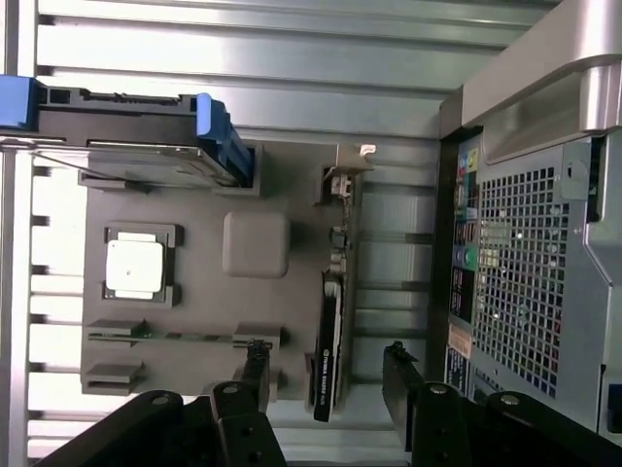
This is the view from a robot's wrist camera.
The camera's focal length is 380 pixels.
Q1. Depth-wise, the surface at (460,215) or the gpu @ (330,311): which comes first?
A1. the gpu @ (330,311)

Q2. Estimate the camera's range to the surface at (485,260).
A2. 25.1 cm

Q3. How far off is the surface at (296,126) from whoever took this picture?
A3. 31.1 cm

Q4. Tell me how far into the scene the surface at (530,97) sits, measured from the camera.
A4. 22.7 cm

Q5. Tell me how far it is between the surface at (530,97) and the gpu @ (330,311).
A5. 17.6 cm

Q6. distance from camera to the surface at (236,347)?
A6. 28.5 cm

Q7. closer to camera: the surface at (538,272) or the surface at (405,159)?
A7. the surface at (538,272)

